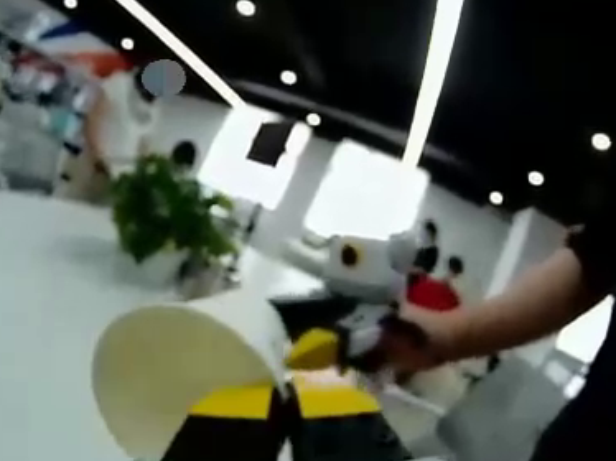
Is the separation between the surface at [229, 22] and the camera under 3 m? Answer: no
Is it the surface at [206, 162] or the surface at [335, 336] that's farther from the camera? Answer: the surface at [206, 162]
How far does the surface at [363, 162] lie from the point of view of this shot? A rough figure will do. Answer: ~5.5 m
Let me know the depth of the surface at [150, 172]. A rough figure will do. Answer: ~0.8 m
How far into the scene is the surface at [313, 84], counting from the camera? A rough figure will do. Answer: ~4.6 m
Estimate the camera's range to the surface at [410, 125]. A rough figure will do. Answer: ~4.6 m
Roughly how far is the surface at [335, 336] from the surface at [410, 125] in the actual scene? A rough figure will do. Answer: ~4.8 m
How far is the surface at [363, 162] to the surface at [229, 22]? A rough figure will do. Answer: ~2.9 m
